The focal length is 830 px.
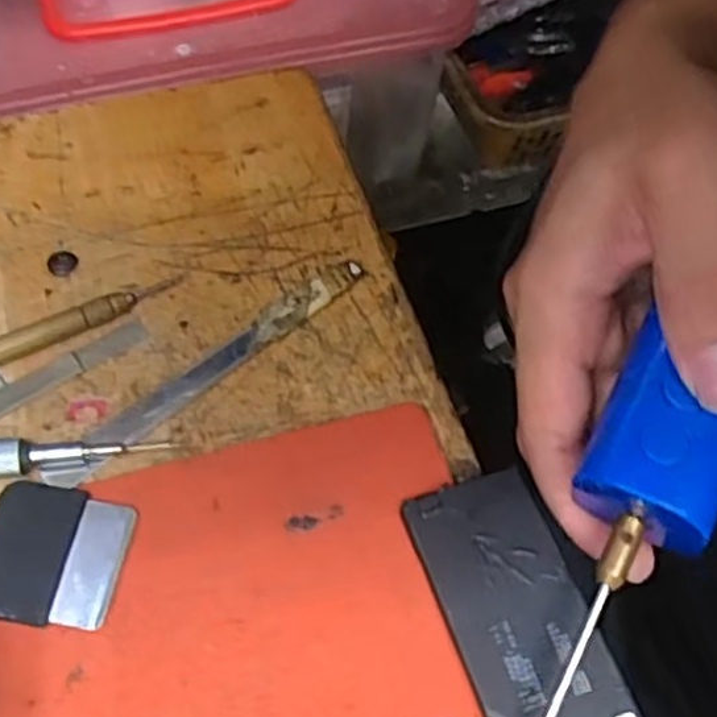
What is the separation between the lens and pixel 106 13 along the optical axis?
15.91 inches

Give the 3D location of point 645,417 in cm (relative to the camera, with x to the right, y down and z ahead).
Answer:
(7.5, 1.5, 22.7)

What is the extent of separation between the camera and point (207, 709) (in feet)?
0.74

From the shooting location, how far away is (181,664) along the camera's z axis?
229mm

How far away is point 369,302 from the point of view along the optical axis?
11.83 inches

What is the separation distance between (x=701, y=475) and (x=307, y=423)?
11.7 cm

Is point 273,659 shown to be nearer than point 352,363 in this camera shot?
Yes

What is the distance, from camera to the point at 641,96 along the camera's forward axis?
0.793ft

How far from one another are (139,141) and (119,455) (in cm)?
13.7

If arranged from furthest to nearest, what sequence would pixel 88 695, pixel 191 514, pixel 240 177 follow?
pixel 240 177
pixel 191 514
pixel 88 695

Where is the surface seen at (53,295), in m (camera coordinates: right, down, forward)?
(-0.109, -0.022, 0.290)

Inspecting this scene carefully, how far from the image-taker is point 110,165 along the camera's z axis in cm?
32.1

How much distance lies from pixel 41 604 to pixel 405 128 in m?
0.35

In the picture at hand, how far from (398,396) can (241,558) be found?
0.08 meters

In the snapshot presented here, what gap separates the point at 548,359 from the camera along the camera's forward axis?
0.792 ft

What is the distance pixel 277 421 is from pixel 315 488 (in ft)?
0.10

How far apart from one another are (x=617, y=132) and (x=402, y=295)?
0.315ft

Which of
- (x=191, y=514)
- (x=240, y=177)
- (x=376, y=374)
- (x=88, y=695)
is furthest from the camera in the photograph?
(x=240, y=177)

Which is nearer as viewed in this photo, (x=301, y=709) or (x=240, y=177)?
(x=301, y=709)

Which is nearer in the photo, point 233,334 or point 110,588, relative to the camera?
point 110,588

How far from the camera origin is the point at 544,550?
9.75 inches

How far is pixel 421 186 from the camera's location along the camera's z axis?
1.816ft

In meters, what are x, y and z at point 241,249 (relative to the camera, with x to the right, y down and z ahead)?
(-0.044, -0.041, 0.307)
